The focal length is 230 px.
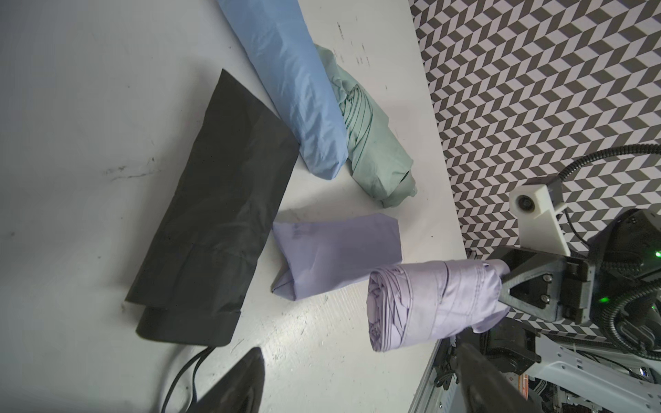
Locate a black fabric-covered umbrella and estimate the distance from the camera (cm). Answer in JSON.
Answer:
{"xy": [214, 200], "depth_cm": 15.7}

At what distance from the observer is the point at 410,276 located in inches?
6.98

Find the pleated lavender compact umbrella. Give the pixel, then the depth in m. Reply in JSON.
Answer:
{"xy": [429, 304], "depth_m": 0.181}

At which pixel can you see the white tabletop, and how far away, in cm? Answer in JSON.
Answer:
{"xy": [89, 107], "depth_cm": 14.3}

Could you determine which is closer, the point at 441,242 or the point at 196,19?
the point at 196,19

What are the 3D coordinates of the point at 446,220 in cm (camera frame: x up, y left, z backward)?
(0.0, -24.3, -57.7)

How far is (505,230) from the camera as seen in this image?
66.4 centimetres

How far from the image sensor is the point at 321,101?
0.216 metres

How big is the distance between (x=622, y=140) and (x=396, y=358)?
610 mm

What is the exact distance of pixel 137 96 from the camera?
0.160 m

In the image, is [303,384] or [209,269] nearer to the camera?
[209,269]

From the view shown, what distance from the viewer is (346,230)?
0.274m

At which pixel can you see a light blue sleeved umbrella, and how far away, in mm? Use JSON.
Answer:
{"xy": [296, 89], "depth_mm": 209}

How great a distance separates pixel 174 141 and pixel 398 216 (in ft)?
1.063

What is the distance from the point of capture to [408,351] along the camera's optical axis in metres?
0.388

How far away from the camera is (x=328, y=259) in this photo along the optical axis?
0.248 m

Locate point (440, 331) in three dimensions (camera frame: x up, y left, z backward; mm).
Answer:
(-86, -76, -193)

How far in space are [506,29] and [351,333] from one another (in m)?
0.653

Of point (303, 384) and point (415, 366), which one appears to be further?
point (415, 366)

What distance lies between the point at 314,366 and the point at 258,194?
0.180 metres

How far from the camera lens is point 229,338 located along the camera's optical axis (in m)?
0.164
